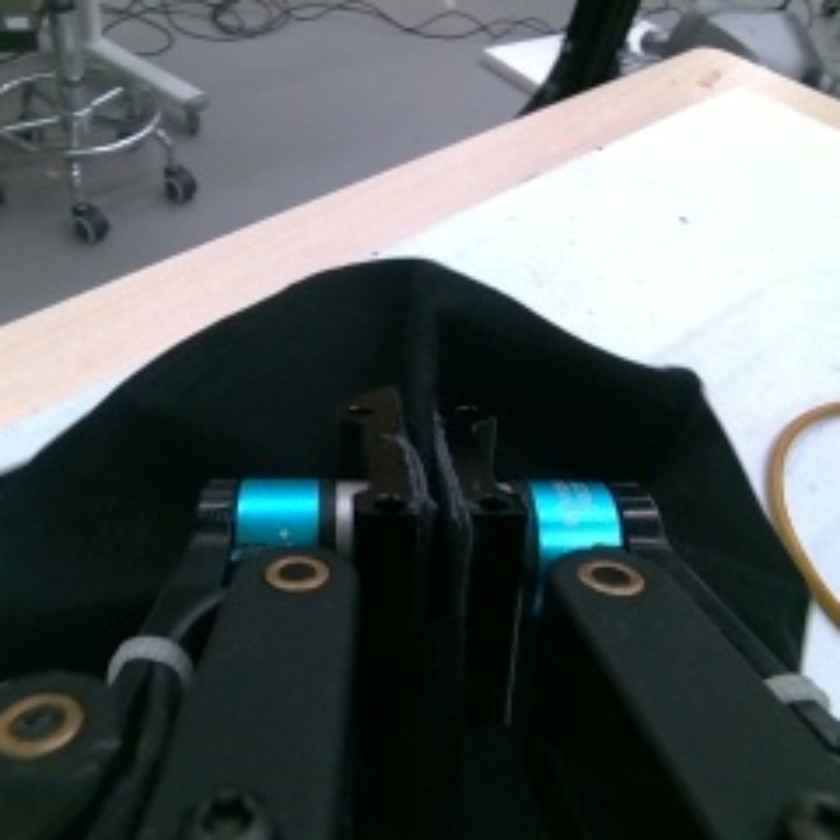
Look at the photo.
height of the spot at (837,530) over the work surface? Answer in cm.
0.0cm
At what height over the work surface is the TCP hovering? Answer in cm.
13.9cm
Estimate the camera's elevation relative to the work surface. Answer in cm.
22.7cm
